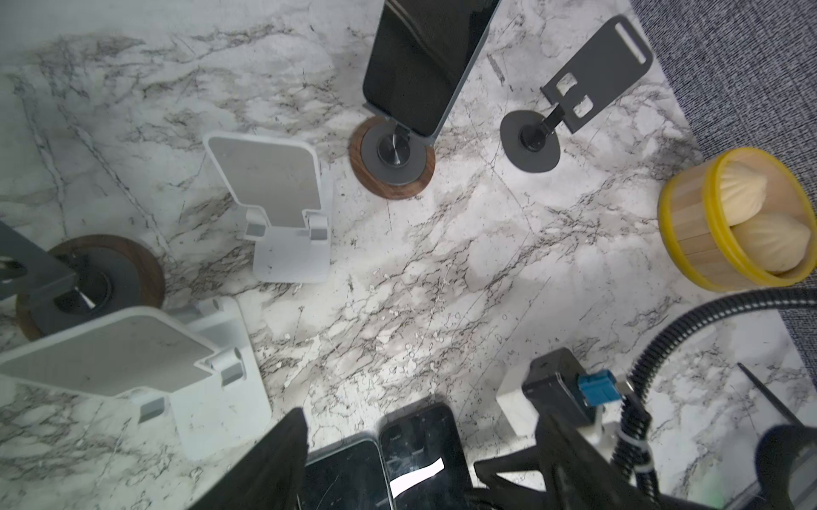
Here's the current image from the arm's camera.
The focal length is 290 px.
depth from camera, the phone seen at (429, 38) vs the yellow-rimmed bowl seen at (707, 253): closer
direction to move the phone seen at (429, 38) to reach the yellow-rimmed bowl seen at (707, 253), left or right: right
For the yellow-rimmed bowl seen at (707, 253) versus the phone seen at (429, 38) in the camera frame, the vertical direction is down.
